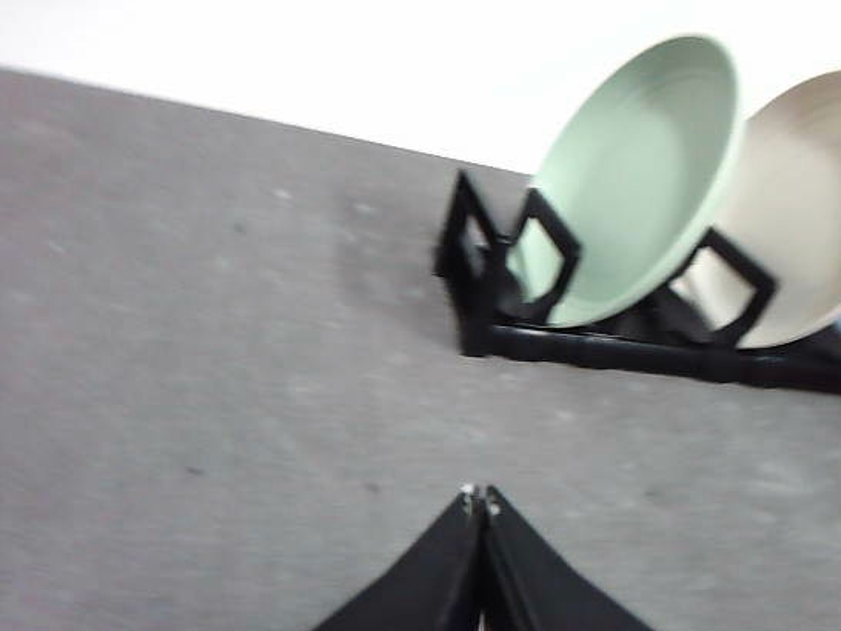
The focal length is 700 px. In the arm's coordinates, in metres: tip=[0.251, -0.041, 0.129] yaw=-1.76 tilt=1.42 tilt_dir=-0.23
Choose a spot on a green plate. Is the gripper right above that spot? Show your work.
Green plate: pixel (633, 174)
Going straight down, the gripper lands: below the picture
Gap right in the picture ≈ 0.109 m
Gap up in the picture ≈ 0.375 m
Picture right, in the arm's axes = (cos(yaw), sin(yaw)) = (cos(-1.76), sin(-1.76)) = (-0.188, -0.982)
Picture up, in the arm's axes = (-sin(yaw), cos(yaw)) = (0.982, -0.188)
Move = gap right * picture right + gap up * picture up = 0.109 * (-0.188, -0.982) + 0.375 * (0.982, -0.188) = (0.348, -0.178) m
New position = tip + move = (0.251, -0.041) + (0.348, -0.178) = (0.599, -0.219) m
Distance to move = sqrt(0.348^2 + (-0.178)^2) = 0.391 m
Lined up (within 0.02 m)? 0.391 >= 0.02, so no
